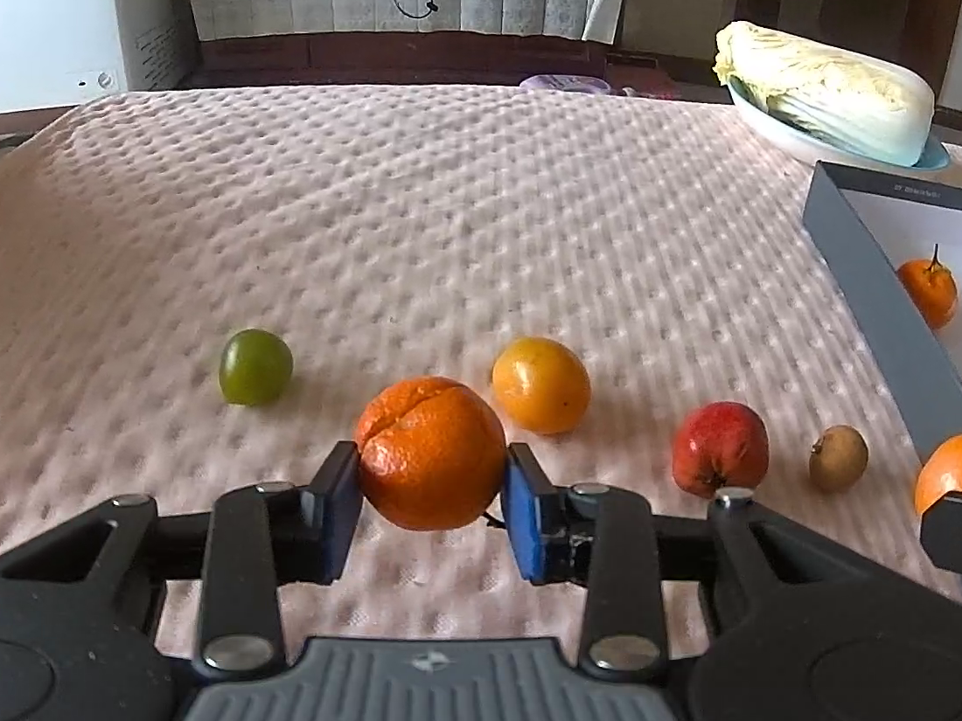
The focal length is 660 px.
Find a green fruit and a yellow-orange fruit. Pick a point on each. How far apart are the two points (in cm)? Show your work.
Green fruit: at (256, 366), depth: about 23.4 cm
Yellow-orange fruit: at (540, 384), depth: about 22.2 cm
Offset in the image plane: about 10.2 cm
Depth offset = 23.4 - 22.2 = 1.2 cm
Distance = sqrt(offset in the image plane^2 + depth offset^2) = sqrt(10.2^2 + 1.2^2) = 10.3 cm
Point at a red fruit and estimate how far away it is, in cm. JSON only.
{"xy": [720, 449], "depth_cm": 19.3}
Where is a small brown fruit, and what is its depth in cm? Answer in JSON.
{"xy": [838, 458], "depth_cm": 19.8}
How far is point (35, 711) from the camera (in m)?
0.045
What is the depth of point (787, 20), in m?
2.933
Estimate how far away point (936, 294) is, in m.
0.255
